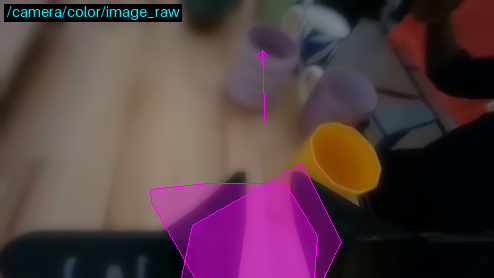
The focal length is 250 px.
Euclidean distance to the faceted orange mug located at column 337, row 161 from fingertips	24.5 centimetres
